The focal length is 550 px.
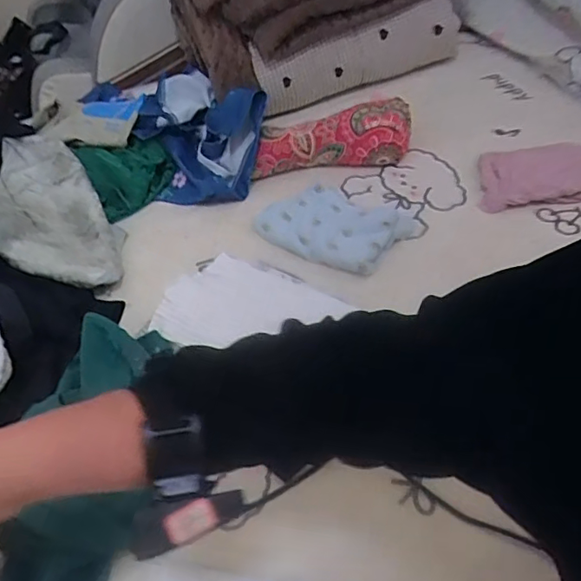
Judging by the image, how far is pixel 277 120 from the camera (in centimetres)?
106.6

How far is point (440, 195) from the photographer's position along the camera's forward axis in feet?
2.73

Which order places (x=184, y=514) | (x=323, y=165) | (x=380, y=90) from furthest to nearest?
(x=380, y=90), (x=323, y=165), (x=184, y=514)

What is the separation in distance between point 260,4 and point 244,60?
0.09 m

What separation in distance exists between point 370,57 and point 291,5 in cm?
18.6

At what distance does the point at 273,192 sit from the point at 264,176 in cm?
4.4

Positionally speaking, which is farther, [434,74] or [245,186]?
[434,74]

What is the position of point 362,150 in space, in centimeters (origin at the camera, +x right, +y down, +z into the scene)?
(11.6, -22.3, 87.6)

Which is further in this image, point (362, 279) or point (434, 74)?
point (434, 74)

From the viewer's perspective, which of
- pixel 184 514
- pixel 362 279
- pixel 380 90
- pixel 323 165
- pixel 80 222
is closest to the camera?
pixel 184 514

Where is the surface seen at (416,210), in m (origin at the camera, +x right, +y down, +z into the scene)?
(0.187, -0.119, 0.812)

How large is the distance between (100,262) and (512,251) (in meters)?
0.56

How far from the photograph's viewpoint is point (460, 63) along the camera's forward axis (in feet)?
3.65

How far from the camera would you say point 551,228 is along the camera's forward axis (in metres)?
0.76

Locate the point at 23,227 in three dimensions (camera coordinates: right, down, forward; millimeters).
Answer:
(-359, -85, 748)

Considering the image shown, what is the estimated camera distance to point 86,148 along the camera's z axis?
36.28 inches

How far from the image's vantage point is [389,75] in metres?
1.07

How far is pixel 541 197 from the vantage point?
31.45 inches

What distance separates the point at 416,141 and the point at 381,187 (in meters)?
0.26

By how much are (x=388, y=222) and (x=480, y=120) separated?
44.3 centimetres

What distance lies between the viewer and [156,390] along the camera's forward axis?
347 millimetres

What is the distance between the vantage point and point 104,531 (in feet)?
1.65

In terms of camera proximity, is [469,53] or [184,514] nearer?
[184,514]
